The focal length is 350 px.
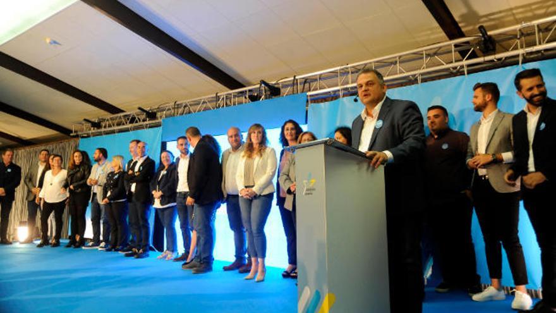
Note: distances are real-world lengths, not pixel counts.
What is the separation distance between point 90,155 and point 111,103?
123cm

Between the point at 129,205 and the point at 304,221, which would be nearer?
the point at 304,221

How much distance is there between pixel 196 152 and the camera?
3986 mm

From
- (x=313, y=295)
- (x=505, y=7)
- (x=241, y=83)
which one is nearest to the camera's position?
(x=313, y=295)

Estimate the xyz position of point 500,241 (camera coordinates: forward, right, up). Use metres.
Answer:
(2.86, 1.80, -0.69)

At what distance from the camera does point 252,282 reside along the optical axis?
347cm

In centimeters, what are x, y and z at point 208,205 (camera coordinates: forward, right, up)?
(401, -78, -56)

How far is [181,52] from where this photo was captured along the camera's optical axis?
218 inches

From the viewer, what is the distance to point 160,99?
7.18 metres

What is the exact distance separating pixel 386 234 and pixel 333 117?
2.82 metres

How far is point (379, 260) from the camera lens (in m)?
1.72

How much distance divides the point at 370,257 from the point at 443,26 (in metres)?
3.63

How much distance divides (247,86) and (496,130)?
371cm

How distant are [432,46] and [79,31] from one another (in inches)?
200

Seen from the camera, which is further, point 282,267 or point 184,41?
point 184,41

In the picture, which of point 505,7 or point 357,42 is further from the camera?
point 357,42

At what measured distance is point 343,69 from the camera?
4.64m

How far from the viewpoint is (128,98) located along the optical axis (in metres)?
7.34

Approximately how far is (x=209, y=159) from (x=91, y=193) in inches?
139

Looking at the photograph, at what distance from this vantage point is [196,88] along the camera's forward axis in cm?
652

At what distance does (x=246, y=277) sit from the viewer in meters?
3.61

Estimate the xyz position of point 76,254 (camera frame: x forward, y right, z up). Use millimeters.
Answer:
(5281, -3013, -1461)

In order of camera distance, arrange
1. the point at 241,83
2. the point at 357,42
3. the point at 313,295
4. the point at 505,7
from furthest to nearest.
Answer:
the point at 241,83
the point at 357,42
the point at 505,7
the point at 313,295
